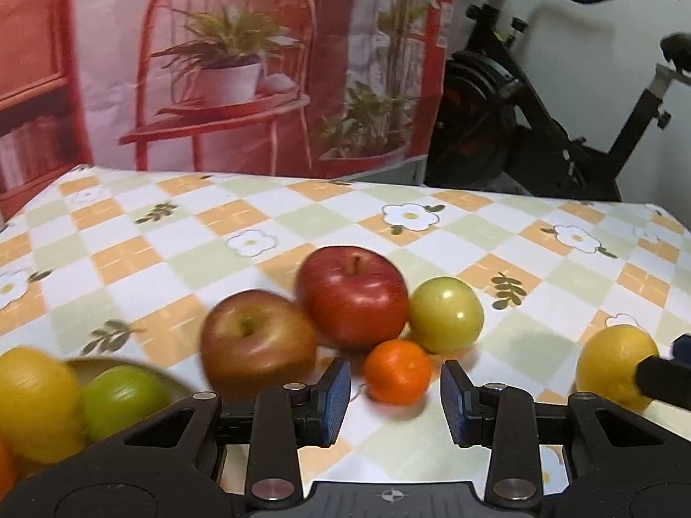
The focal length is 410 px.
Which side of the frame, left or right, would you cut away to lose the red apple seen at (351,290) while keeping the lemon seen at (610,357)?
Answer:
left
Viewing this image upside down (turned, not mirrored), which side of the red apple is the lemon on, left or right?
Answer:
left
